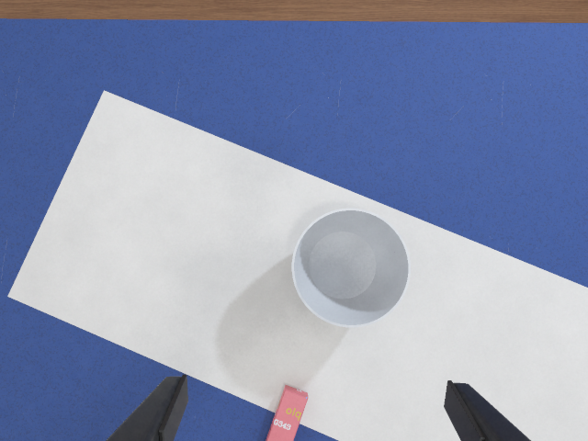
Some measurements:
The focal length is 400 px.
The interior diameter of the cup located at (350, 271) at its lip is 9.4 cm.
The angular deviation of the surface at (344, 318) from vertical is 7 degrees.
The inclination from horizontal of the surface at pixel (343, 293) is 1 degree.
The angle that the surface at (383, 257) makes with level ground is 67 degrees.
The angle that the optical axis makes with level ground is 85 degrees.
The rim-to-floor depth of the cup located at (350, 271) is 6.2 cm.
